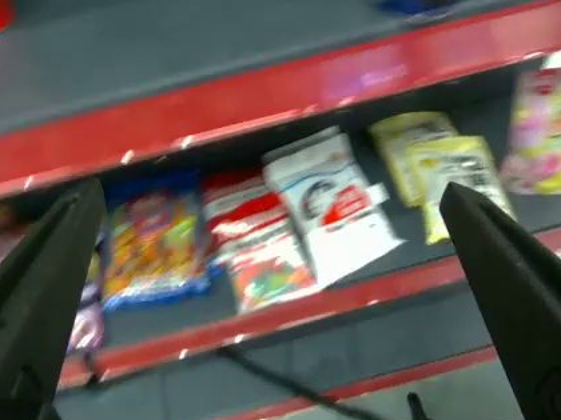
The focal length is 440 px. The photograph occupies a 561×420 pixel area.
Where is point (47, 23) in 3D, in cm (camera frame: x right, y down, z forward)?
(-21.3, -17.1, 38.5)

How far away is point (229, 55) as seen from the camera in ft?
1.051

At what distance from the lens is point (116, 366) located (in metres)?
0.638

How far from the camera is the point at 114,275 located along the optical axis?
0.654m

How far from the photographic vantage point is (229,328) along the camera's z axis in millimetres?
643

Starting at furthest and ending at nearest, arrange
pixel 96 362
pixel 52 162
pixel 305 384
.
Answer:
pixel 305 384
pixel 96 362
pixel 52 162

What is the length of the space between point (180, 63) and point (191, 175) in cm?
44.2

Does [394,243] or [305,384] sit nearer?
[394,243]

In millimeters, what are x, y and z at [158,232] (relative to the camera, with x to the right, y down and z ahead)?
(-197, 38, 689)

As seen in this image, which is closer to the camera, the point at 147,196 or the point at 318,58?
the point at 318,58

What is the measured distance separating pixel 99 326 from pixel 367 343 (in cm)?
60.5

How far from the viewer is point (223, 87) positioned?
0.308 m

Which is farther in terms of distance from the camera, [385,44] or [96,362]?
[96,362]

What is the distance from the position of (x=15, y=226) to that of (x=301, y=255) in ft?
1.693

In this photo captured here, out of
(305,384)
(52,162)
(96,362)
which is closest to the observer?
(52,162)

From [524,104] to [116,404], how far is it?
0.955 meters

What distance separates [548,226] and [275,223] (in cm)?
41.5

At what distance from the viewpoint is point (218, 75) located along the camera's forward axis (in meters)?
0.308

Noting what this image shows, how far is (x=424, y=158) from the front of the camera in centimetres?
74.9

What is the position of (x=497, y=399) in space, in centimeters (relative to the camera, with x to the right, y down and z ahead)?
(48.4, 42.7, 101.8)

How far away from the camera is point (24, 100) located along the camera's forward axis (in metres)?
0.316

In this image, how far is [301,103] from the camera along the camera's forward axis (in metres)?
0.324

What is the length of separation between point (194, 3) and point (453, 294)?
906 millimetres
